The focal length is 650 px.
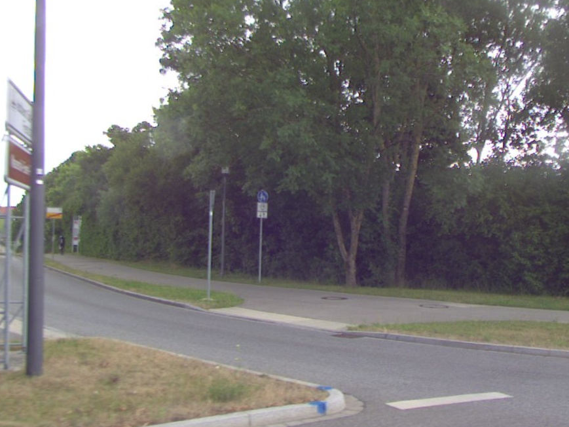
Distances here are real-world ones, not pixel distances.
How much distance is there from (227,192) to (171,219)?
5.02 meters

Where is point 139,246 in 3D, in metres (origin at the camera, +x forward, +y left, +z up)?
(35.95, 7.94, -1.77)

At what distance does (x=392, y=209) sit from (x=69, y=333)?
18.4 metres

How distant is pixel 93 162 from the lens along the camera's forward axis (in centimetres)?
4580

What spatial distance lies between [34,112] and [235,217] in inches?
752

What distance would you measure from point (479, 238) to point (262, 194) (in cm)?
781

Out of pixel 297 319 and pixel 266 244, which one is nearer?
pixel 297 319

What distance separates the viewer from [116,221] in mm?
39448

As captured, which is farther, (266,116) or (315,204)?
(315,204)

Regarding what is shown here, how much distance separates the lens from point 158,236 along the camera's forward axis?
110ft

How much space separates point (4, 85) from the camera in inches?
260

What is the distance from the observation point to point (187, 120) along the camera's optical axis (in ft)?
58.8

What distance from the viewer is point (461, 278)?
76.7 feet

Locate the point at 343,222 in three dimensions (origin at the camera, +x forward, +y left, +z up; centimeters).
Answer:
(2414, -220, -34)

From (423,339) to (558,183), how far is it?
12.0 metres

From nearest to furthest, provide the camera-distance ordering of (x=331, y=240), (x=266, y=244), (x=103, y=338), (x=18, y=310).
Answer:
(x=103, y=338) → (x=18, y=310) → (x=331, y=240) → (x=266, y=244)

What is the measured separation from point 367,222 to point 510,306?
7610 mm

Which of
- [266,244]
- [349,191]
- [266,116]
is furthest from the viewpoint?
[266,244]

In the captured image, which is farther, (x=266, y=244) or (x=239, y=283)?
(x=266, y=244)

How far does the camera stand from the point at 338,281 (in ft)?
78.8

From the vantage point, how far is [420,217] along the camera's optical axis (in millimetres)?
25198

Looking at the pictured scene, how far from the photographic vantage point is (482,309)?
1585 centimetres

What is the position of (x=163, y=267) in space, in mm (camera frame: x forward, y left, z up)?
(31003, 5743, -2471)
